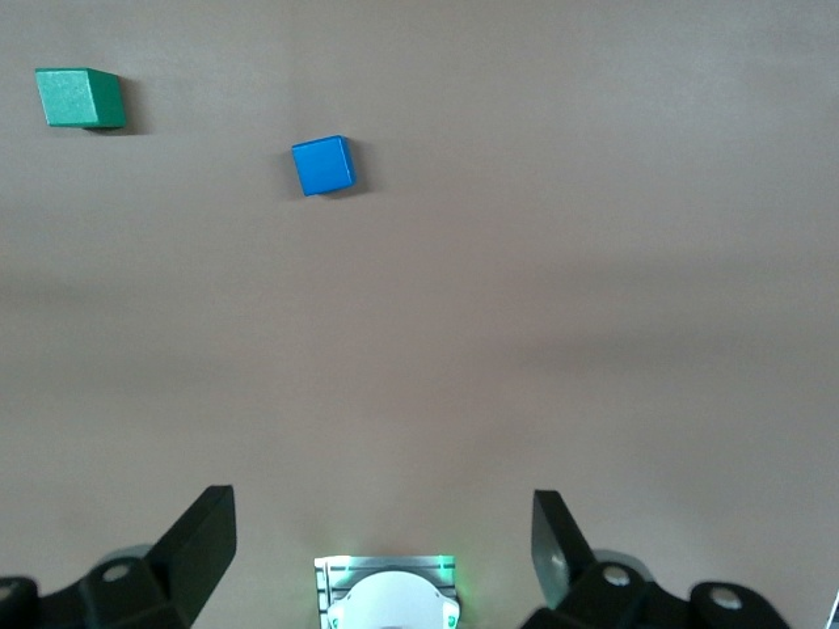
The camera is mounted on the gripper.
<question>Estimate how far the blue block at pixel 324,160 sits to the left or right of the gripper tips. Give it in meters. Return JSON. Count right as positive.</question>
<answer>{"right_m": -0.082}</answer>
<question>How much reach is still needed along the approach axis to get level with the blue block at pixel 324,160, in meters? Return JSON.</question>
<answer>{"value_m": 0.351}</answer>
